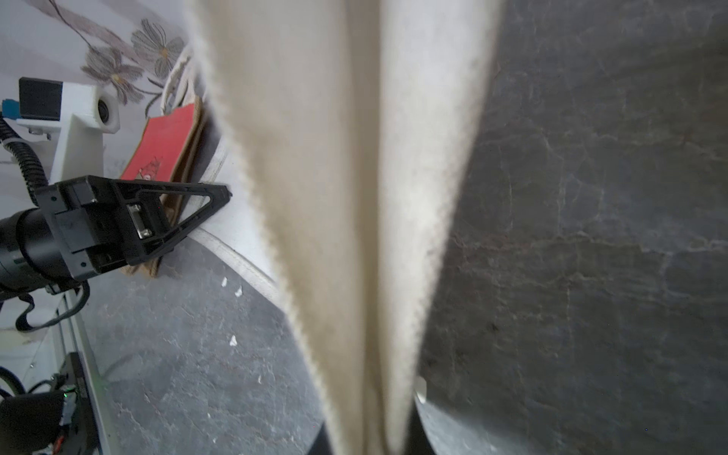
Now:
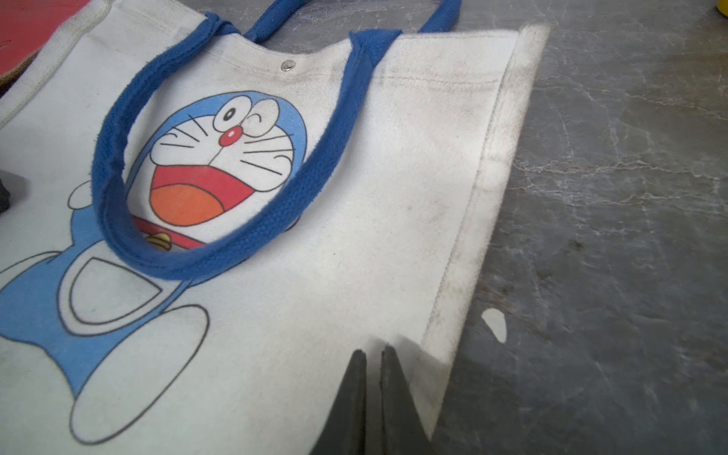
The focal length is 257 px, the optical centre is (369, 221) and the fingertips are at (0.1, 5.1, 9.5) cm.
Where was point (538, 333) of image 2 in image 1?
[447, 402]
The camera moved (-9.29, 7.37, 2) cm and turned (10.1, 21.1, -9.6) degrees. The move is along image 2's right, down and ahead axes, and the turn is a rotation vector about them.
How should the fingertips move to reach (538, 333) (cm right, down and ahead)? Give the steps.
Match in image 1: (447, 402)
Lens distortion: small
Corrected for the turn = (447, 402) rotated by (-10.1, -21.1, 9.6) degrees = (315, 479)
Shift in x = 315 - 538 = -223 px
Pixels from centre = 315 - 369 = -54 px
Depth = (focal length · move right - pixels from centre · move ahead) / shift = (257 · (-9.29) - (-54) · 2) / (-223) = (-2387.53 - (-108)) / (-223) = -2279.53 / (-223) = 10.2 cm
Right of the camera ≈ 6.7 cm
Down from the camera ≈ 4.2 cm
Offset = (right, down, depth) - fingertips = (6.7, 4.2, 10.2) - (0.1, 5.1, 9.5) = (6.6, -0.9, 0.7) cm
Is that point where the fingertips would close? no
